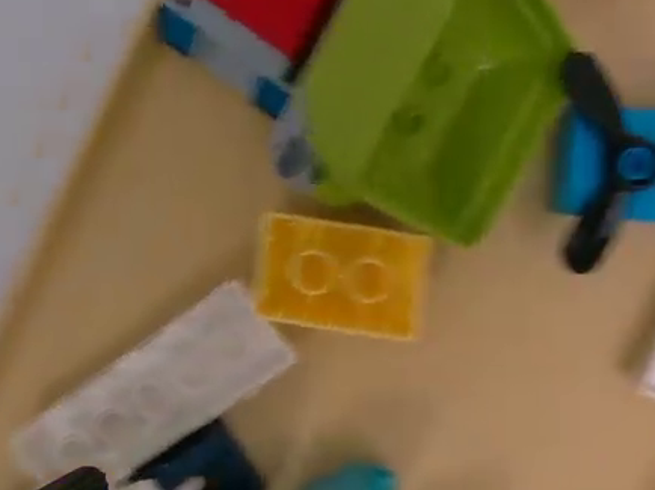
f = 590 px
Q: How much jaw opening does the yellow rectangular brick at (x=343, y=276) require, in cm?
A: 3.3 cm
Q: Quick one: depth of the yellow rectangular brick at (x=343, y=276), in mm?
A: 177 mm
